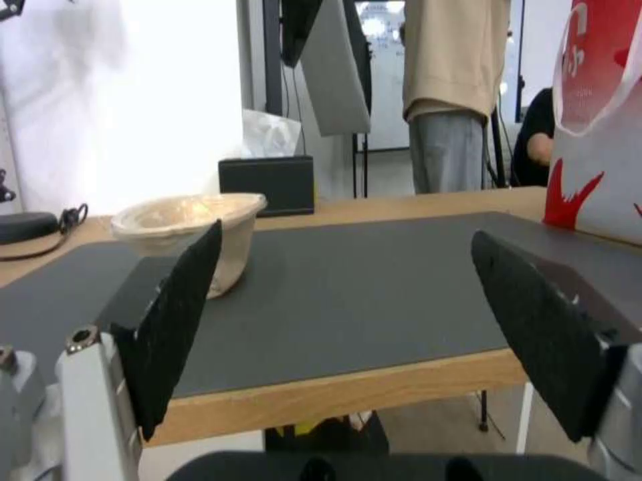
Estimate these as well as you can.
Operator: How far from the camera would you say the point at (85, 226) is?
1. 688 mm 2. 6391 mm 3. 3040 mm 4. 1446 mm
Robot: 1
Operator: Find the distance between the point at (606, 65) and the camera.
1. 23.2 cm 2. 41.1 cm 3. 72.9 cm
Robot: 2
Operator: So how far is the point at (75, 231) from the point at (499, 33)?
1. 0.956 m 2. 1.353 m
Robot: 2
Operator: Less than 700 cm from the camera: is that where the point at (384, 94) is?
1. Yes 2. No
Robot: 1
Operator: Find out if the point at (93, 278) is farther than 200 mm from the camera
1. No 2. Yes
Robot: 2
